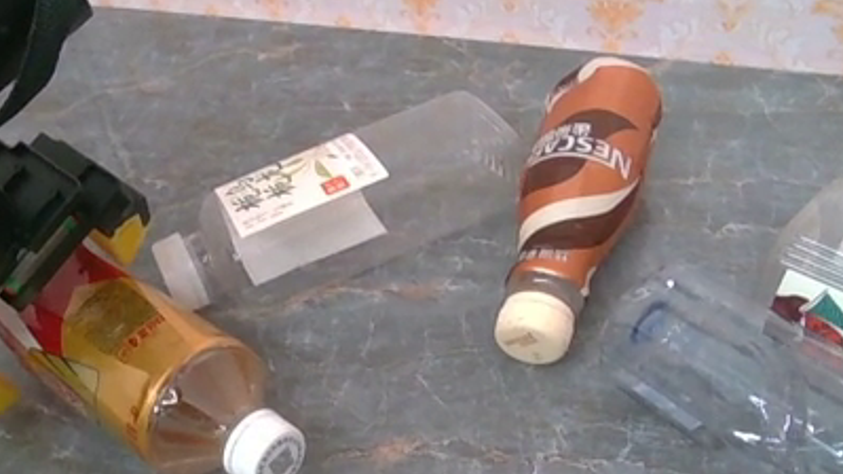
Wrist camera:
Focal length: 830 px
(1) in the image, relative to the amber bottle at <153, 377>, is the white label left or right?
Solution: right
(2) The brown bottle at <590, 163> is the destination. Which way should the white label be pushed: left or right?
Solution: right
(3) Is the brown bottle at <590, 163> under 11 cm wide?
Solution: Yep
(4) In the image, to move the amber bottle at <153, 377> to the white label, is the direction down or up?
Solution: up
